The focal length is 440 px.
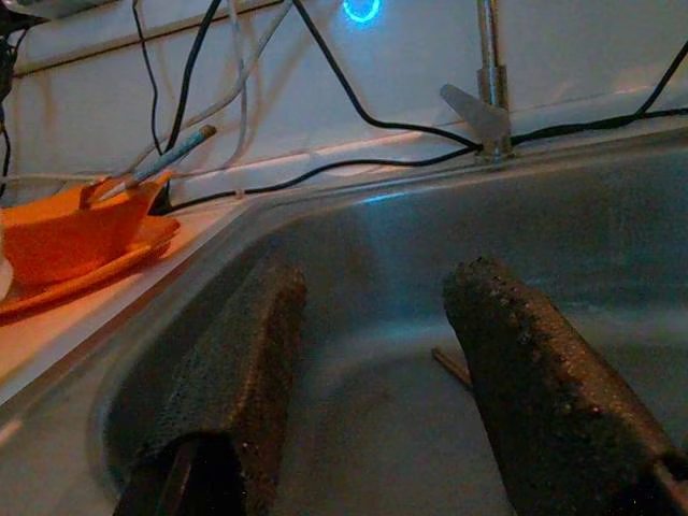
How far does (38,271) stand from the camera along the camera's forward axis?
1.108 ft

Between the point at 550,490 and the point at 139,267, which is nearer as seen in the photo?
the point at 550,490

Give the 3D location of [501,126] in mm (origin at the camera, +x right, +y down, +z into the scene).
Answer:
(151, -119, 407)

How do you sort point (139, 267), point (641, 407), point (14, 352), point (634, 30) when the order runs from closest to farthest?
1. point (641, 407)
2. point (14, 352)
3. point (139, 267)
4. point (634, 30)

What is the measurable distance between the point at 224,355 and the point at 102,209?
0.312 m

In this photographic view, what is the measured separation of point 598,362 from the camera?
6.4 cm

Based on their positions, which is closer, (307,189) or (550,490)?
(550,490)

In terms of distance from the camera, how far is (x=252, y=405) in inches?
2.42

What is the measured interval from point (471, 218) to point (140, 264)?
0.302 meters

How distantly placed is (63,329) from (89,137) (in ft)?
1.201

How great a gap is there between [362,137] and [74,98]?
0.358 meters

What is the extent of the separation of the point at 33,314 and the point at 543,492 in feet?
1.157

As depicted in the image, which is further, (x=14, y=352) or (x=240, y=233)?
(x=240, y=233)

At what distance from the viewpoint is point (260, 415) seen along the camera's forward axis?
0.064 metres

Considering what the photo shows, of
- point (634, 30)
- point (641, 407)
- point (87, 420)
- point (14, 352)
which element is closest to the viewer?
point (641, 407)

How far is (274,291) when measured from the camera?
8.2 centimetres

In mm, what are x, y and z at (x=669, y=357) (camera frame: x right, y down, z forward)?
(290, 94, 377)

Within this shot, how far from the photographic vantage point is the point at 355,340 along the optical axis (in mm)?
444

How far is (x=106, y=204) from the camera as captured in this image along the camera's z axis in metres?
0.330

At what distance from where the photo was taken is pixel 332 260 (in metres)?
0.428

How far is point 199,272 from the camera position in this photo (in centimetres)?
32.4

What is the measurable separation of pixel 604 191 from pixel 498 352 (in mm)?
378

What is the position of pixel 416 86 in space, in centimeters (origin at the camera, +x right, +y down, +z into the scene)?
(8.0, -17.7, 46.2)
